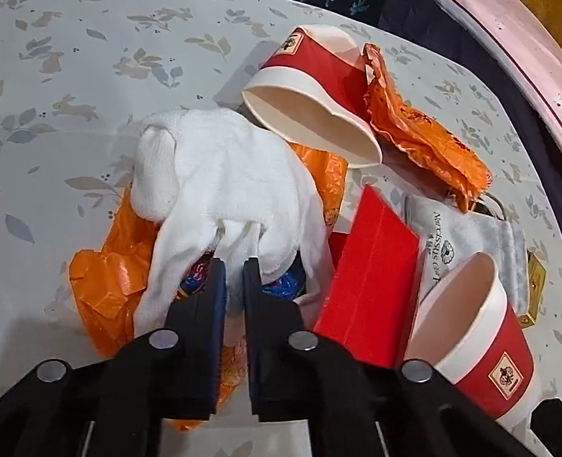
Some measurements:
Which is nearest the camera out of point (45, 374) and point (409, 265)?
point (45, 374)

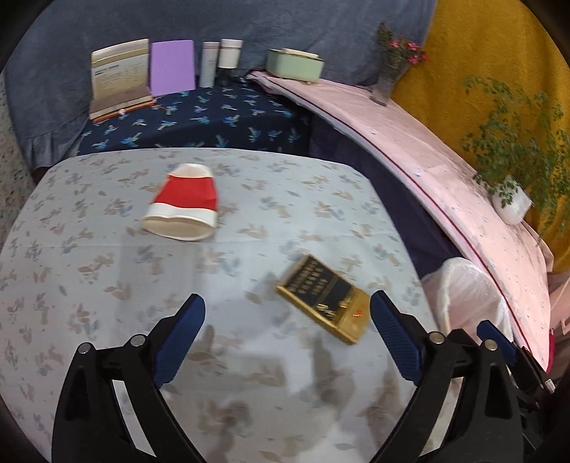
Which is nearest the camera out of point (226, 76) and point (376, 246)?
point (376, 246)

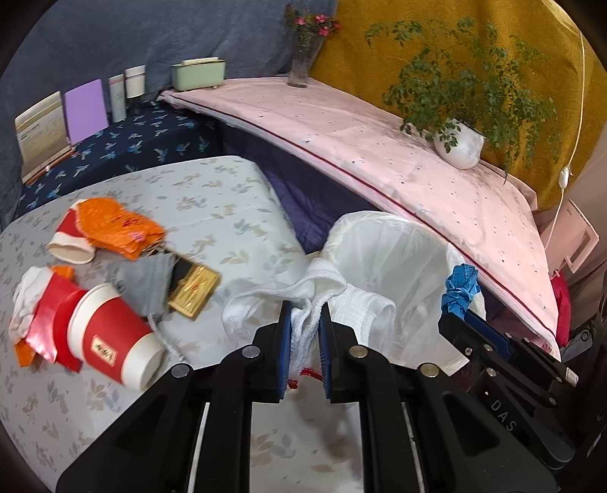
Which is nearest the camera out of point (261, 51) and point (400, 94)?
point (400, 94)

